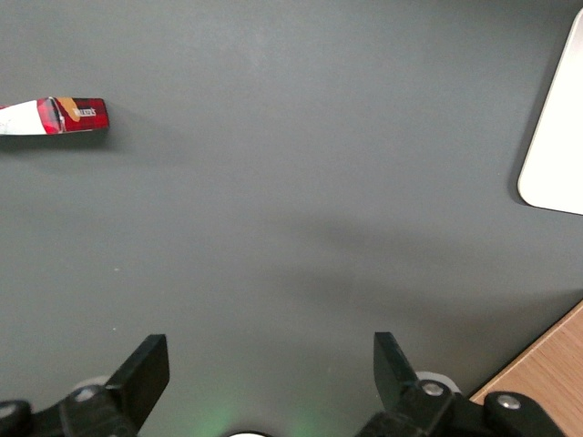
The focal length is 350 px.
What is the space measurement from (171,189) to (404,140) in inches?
13.56

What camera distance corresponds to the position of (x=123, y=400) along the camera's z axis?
11.2cm

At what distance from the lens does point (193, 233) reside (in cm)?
54.5

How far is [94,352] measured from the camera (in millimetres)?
613

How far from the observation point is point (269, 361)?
0.600 meters

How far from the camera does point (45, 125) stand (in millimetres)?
410

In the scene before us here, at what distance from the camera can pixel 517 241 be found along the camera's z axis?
1.715 ft

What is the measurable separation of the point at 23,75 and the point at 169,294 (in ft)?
1.240

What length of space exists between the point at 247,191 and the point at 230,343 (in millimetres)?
263

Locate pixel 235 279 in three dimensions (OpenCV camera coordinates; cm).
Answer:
(-9.3, 8.9, 56.2)

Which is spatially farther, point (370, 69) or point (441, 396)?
point (370, 69)

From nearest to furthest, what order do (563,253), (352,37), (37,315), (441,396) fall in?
(441,396), (352,37), (563,253), (37,315)

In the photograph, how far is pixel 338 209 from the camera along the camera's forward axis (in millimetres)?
523

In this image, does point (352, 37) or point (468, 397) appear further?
point (468, 397)

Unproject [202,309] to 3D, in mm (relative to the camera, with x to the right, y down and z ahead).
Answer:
(-150, 143, 580)

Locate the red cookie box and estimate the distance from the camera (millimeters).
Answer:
(55, 116), 410 millimeters

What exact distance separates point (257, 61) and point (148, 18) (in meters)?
0.153

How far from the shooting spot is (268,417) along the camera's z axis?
63.3 cm
